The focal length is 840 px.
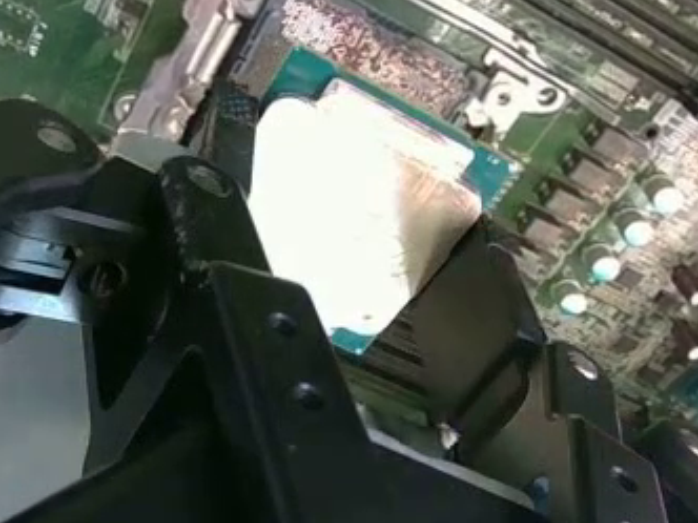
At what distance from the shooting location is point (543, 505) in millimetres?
96

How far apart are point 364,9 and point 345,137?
78 mm

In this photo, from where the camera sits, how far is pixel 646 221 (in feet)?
0.777

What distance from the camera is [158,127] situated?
0.213m

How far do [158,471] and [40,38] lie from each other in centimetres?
16.3

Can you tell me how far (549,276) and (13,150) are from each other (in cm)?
18.9

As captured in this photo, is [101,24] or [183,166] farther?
[101,24]

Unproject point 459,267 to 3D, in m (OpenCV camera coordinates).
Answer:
(0.019, 0.001, 0.148)

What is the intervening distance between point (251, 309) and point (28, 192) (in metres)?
0.029

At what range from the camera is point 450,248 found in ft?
0.495

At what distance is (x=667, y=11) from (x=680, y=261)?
79mm

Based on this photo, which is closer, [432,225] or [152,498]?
[152,498]

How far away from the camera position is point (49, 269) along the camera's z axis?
102 millimetres

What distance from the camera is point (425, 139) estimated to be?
139 millimetres

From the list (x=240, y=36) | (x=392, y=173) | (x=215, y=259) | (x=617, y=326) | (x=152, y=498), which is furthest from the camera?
(x=617, y=326)

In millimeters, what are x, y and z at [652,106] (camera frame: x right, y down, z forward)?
(80, -41, 225)

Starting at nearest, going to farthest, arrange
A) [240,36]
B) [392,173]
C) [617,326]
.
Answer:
1. [392,173]
2. [240,36]
3. [617,326]

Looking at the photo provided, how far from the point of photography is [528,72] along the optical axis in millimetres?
216

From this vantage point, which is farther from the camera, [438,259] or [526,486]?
[438,259]

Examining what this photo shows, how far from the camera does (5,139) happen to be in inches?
3.73

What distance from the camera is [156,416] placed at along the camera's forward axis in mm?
91

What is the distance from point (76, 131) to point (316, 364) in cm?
4.6

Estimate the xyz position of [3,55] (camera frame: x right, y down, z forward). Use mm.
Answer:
(-88, -53, 206)
